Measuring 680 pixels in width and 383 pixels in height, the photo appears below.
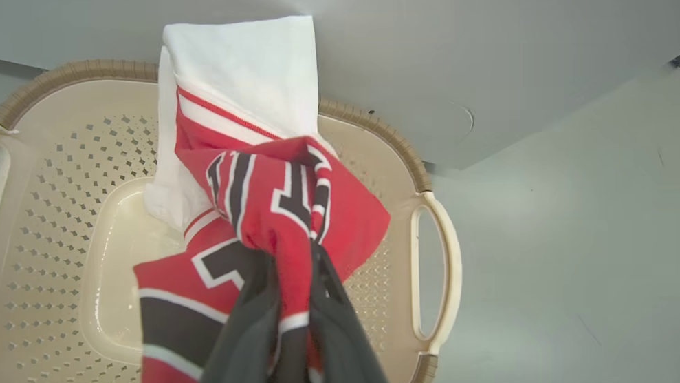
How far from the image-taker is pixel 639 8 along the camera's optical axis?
8.07 inches

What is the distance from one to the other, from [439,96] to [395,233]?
129 mm

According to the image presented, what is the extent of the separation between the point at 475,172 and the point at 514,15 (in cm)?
31.9

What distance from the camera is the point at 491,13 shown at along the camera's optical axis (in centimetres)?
21.0

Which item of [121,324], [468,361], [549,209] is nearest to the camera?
[121,324]

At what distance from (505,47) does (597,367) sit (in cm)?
48.7

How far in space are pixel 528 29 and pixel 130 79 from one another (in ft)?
0.820

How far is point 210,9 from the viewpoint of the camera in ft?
0.658

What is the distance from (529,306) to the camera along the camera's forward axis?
18.49 inches

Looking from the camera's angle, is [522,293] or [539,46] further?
[522,293]

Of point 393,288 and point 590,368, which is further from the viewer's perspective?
point 590,368

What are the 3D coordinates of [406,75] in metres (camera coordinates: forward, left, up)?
(0.264, -0.050, 0.087)

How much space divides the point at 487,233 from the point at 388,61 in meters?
0.321

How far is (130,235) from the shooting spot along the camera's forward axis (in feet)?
0.889

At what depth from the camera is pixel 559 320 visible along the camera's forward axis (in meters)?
0.486

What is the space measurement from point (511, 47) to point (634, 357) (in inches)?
21.77

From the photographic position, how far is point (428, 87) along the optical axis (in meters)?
0.279

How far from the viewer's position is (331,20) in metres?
0.211

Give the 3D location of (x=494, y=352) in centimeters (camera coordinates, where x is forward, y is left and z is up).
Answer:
(42.2, -18.3, -19.2)

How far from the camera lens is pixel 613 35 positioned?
22.6cm

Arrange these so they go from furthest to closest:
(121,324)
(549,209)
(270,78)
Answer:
(549,209) > (121,324) > (270,78)

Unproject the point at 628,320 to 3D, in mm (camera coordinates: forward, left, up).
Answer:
(550, -438, -197)
